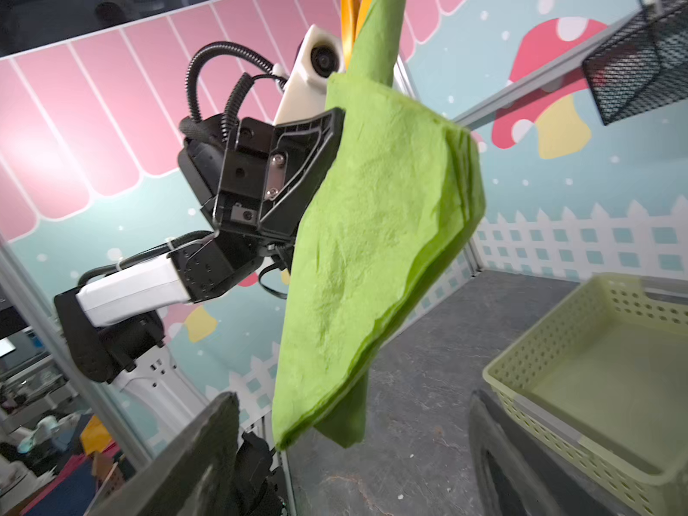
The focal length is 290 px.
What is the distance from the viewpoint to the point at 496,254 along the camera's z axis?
870mm

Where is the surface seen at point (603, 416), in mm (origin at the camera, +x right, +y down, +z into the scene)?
(347, 197, 383)

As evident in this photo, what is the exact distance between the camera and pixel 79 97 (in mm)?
631

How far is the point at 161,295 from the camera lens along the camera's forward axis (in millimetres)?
329

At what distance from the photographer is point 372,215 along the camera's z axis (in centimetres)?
9.5

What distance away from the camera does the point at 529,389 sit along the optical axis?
45.6 cm

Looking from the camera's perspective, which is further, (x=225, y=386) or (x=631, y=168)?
(x=225, y=386)

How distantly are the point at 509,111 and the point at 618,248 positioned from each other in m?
0.347

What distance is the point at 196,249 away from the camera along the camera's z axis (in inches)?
11.04

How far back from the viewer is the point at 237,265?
0.276m

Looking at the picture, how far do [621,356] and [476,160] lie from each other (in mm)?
551

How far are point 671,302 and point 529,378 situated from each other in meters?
0.231

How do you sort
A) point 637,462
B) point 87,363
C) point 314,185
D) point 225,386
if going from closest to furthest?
point 314,185 < point 637,462 < point 87,363 < point 225,386

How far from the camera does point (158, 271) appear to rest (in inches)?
12.48

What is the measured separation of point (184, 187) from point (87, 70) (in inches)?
11.57

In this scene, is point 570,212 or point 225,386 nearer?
point 570,212

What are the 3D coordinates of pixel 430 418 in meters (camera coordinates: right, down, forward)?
(0.154, 0.268, 0.522)
